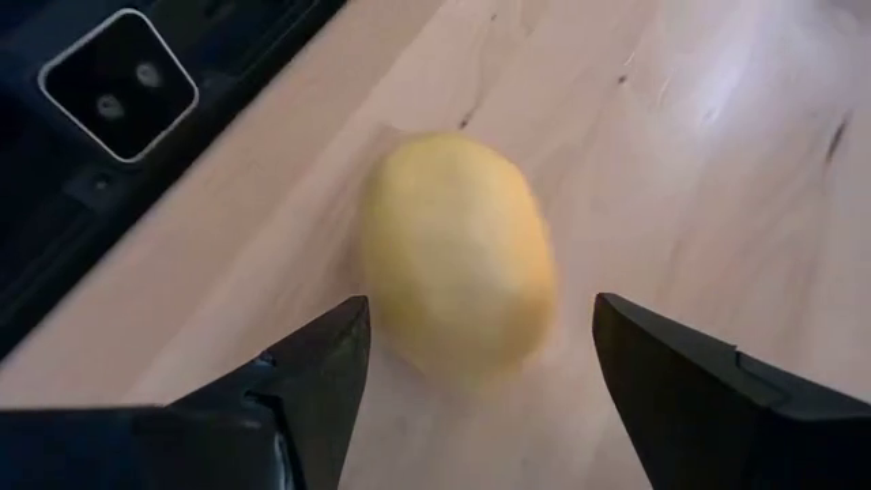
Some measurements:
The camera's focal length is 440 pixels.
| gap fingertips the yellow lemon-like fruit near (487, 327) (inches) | 0.2 |
